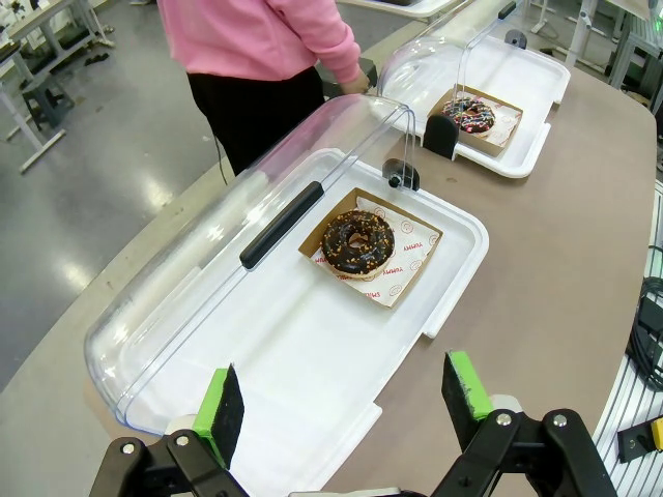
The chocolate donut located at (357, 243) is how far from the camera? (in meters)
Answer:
The depth is 0.48 meters.
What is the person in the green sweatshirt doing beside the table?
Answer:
The sweatshirt is pink, not green.
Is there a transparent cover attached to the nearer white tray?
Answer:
Yes, there is.
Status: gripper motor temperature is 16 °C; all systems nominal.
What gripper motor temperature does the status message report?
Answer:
16 °C
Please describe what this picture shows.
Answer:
Two clear-covered white trays, each holding a doughnut in a small cardboard box, rest on a brown table, with a person standing nearby and gripper fingers visible in the foreground.
